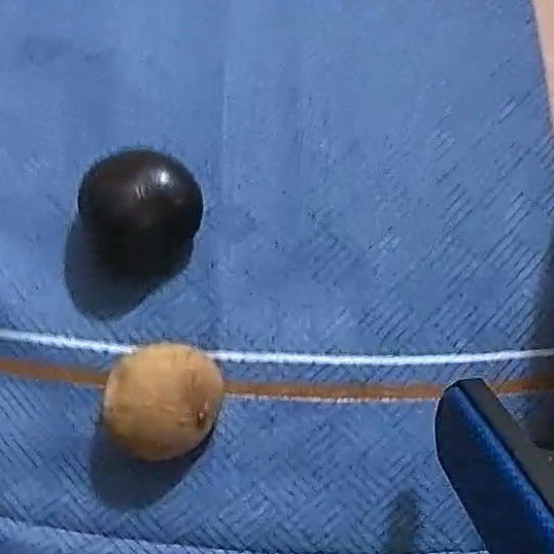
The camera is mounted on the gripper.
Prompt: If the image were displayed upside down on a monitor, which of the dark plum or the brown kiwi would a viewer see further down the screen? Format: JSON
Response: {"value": "the dark plum"}

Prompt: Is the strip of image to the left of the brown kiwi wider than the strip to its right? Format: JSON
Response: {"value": "no"}

